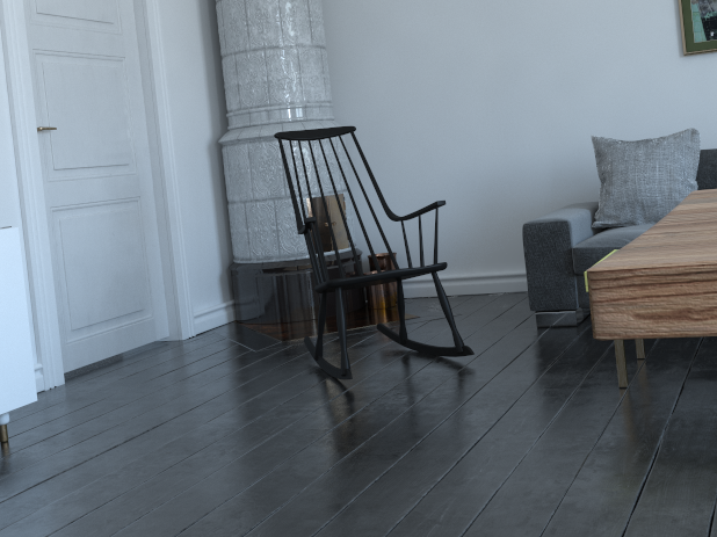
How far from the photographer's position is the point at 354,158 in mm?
6112

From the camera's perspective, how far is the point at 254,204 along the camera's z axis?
565 centimetres

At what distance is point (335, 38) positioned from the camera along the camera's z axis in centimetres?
605

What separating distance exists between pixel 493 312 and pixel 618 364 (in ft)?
6.07

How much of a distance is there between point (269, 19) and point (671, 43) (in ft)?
7.16

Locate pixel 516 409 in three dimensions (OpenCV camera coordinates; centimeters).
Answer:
(50, 45, 326)

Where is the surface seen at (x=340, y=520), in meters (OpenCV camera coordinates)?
(-0.04, 0.59, 2.47)

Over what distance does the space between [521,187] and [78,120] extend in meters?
2.41

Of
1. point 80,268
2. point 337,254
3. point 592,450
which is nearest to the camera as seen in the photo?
point 592,450

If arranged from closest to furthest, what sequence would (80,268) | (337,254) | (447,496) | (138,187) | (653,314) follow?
(653,314)
(447,496)
(337,254)
(80,268)
(138,187)

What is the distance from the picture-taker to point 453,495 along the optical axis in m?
2.54

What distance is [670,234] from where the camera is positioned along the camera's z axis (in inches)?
45.3

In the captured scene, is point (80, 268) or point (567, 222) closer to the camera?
point (567, 222)

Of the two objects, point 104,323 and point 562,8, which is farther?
point 562,8

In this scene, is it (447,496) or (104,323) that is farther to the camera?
(104,323)

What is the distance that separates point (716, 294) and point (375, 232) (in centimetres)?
529

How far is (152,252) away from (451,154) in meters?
1.77

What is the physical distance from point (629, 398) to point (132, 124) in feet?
10.1

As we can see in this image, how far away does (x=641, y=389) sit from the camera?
332 centimetres

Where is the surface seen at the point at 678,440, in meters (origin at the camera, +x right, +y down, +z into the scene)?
(0.86, 0.46, 2.75)

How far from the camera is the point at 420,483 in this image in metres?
2.67

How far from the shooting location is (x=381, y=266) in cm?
592

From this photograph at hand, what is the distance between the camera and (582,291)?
14.8ft
